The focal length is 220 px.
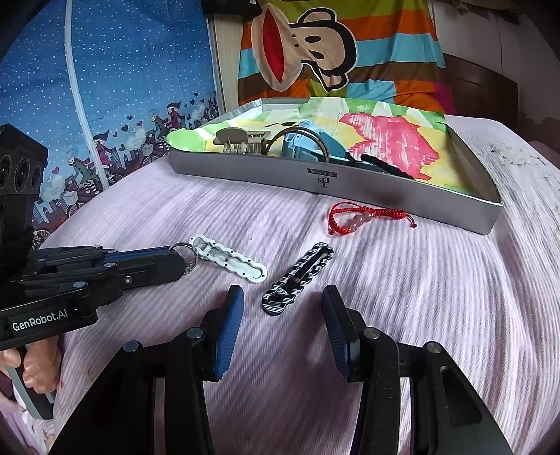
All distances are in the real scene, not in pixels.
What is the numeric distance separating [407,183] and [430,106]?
115.2cm

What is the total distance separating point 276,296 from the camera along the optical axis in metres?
0.113

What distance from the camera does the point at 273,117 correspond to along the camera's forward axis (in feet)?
1.167

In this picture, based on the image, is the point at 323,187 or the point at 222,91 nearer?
the point at 323,187

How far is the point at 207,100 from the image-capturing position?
949 millimetres

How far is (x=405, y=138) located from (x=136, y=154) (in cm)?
87.7

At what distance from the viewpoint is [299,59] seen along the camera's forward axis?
3.335 ft

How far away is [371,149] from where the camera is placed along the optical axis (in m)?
0.244

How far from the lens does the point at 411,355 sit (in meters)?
0.061

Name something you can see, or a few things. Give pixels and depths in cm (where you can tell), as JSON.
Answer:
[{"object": "grey tray", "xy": [351, 183], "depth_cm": 15.9}, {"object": "black strap", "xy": [383, 167], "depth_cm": 15.9}, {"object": "metal ring", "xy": [186, 255]}, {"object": "bed", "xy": [405, 316], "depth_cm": 9.5}]

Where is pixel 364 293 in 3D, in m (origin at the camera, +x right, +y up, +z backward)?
(0.046, -0.036, -0.110)

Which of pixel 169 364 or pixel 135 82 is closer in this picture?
pixel 169 364

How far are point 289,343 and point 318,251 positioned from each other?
59mm

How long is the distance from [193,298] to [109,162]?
2.620 ft

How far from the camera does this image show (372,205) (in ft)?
0.532

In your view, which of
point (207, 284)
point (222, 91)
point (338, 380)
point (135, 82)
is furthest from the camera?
point (222, 91)

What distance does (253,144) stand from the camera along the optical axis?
202 millimetres

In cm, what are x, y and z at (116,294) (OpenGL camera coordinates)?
(-8.5, -3.4, -8.8)
